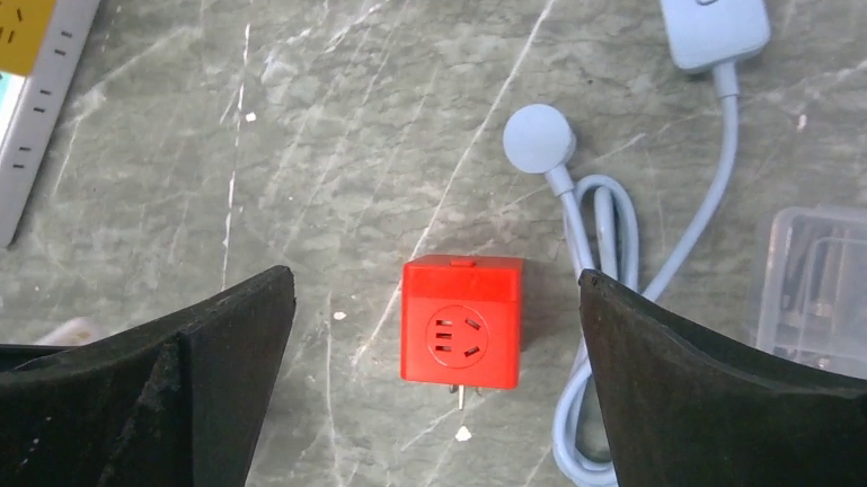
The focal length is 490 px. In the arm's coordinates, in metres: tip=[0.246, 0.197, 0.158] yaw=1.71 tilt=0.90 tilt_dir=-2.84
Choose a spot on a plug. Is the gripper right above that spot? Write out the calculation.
Plug: at (459, 289)
Where the gripper would land: (495, 249)
Gap right in the image ≈ -0.010 m
Gap up in the image ≈ -0.017 m
Image right, in the arm's axes = (cos(yaw), sin(yaw)) = (cos(1.71), sin(1.71)) = (-0.139, 0.990)
Image up, in the arm's axes = (-sin(yaw), cos(yaw)) = (-0.990, -0.139)
Move = gap right * image right + gap up * image up = -0.010 * (-0.139, 0.990) + (-0.017) * (-0.990, -0.139) = (0.018, -0.008) m
Goal = tip + move = (0.246, 0.197) + (0.018, -0.008) = (0.264, 0.189) m
Distance to move = sqrt(0.018^2 + (-0.008)^2) = 0.01970 m
Lined up (within 0.02 m)? 0.01970 < 0.02, so yes
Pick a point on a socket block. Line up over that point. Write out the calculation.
Socket block: at (10, 3)
Where the gripper would land: (495, 249)
Gap right in the image ≈ -0.280 m
Gap up in the image ≈ 0.146 m
Image right, in the arm's axes = (cos(yaw), sin(yaw)) = (cos(1.71), sin(1.71)) = (-0.139, 0.990)
Image up, in the arm's axes = (-sin(yaw), cos(yaw)) = (-0.990, -0.139)
Move = gap right * image right + gap up * image up = -0.280 * (-0.139, 0.990) + 0.146 * (-0.990, -0.139) = (-0.106, -0.297) m
Goal = tip + move = (0.246, 0.197) + (-0.106, -0.297) = (0.140, -0.100) m
Distance to move = sqrt((-0.106)^2 + (-0.297)^2) = 0.315 m
Lined up already (within 0.02 m)? 0.315 >= 0.02, so no
